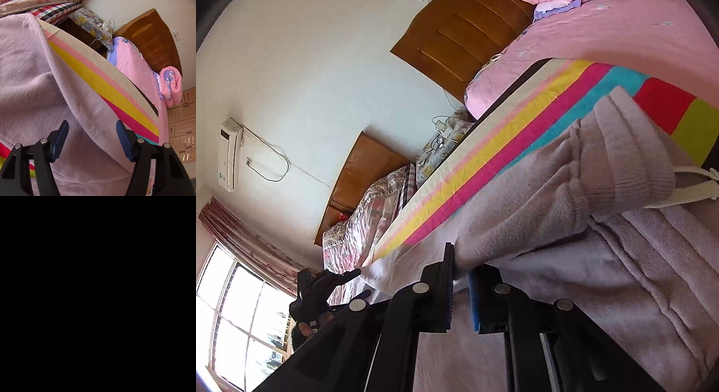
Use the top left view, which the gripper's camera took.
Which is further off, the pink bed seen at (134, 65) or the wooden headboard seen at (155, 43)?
The wooden headboard.
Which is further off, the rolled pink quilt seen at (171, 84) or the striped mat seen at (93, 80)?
The rolled pink quilt.
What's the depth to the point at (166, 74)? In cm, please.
115.2 cm.
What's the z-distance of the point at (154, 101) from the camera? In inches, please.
35.1 in.
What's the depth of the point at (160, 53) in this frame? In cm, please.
104.2 cm.
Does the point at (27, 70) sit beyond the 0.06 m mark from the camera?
Yes.
